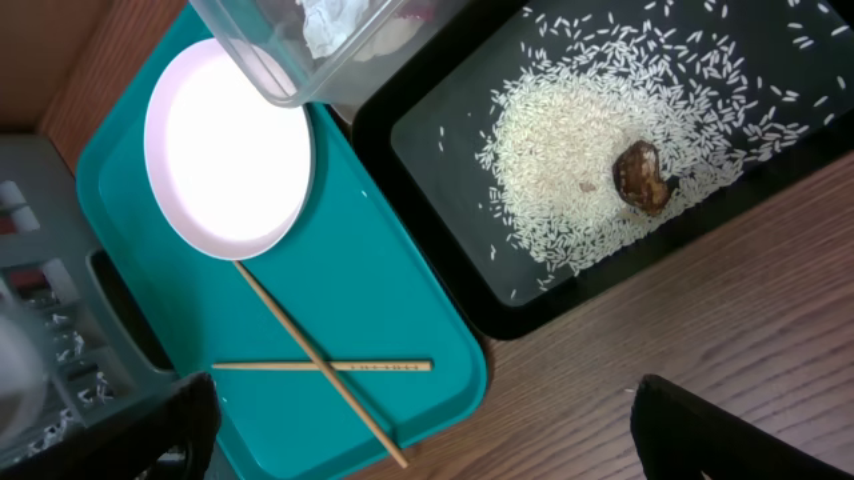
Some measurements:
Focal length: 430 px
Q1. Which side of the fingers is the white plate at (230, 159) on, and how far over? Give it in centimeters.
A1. 17.5 to the left

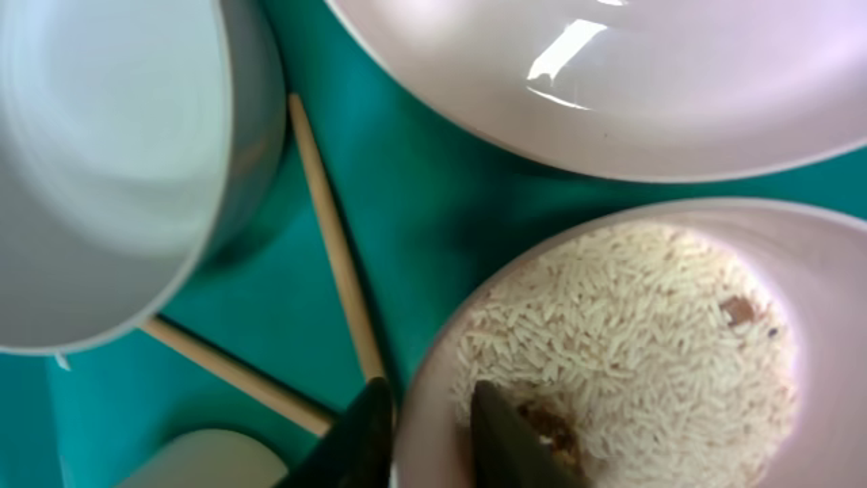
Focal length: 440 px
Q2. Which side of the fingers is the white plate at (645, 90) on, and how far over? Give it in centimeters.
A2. 5.4 to the right

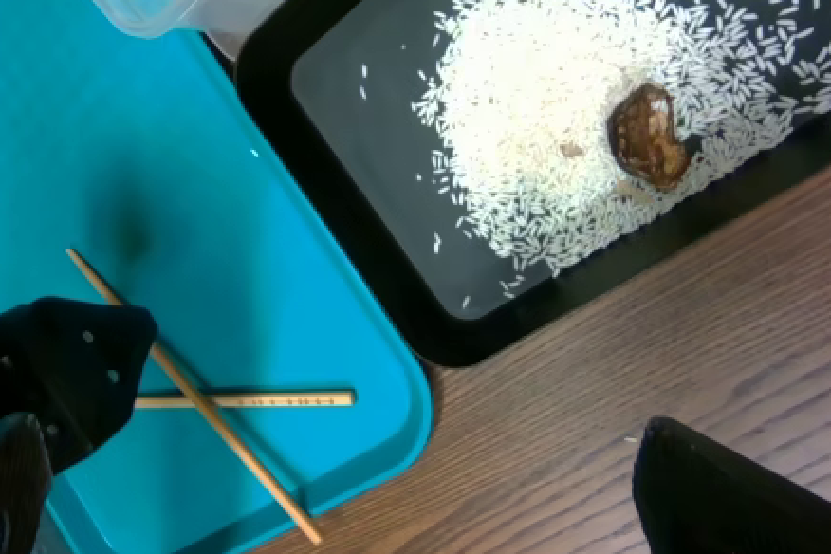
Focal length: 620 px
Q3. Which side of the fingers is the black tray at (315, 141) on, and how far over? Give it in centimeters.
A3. 1.3 to the left

